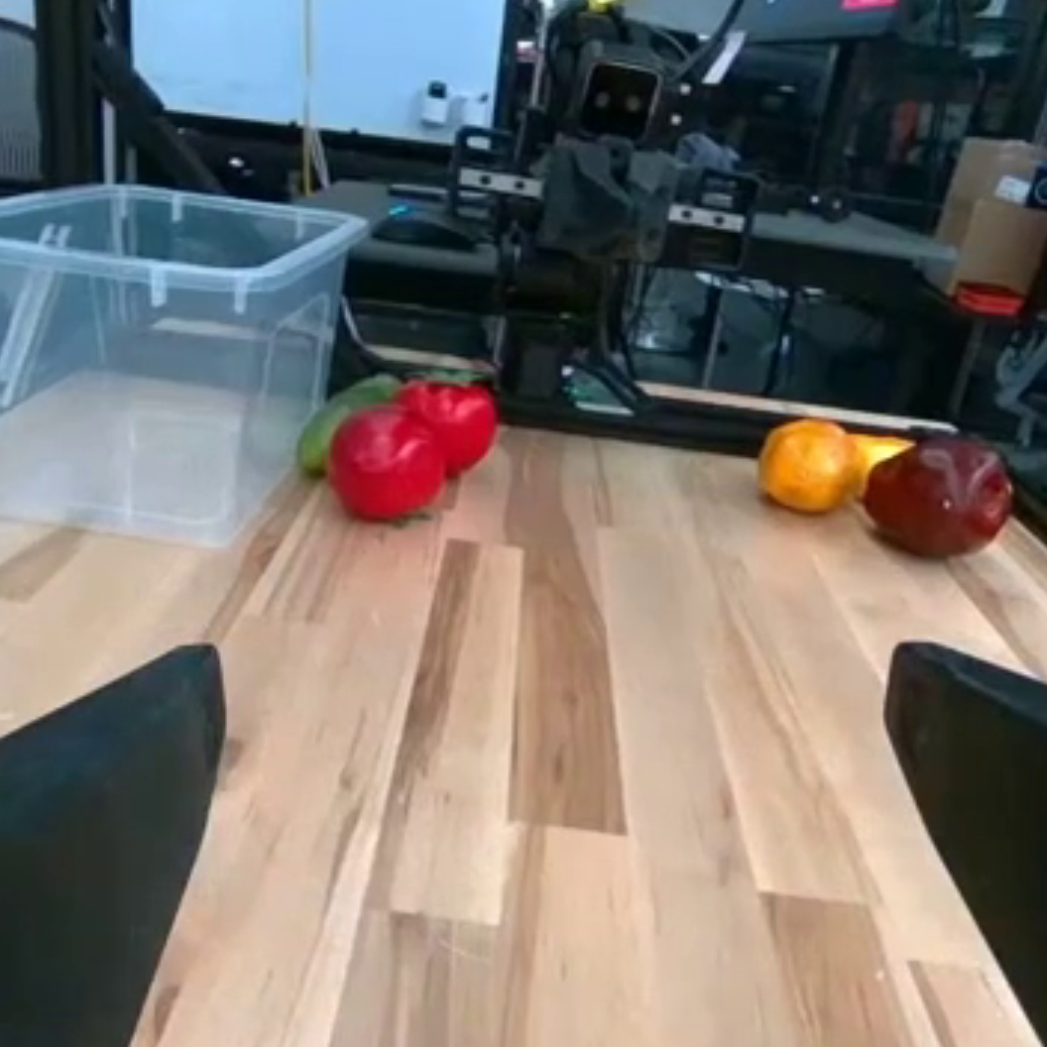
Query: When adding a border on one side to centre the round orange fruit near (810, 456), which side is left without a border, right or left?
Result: left
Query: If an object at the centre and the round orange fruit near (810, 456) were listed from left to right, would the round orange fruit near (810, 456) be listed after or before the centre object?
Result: after
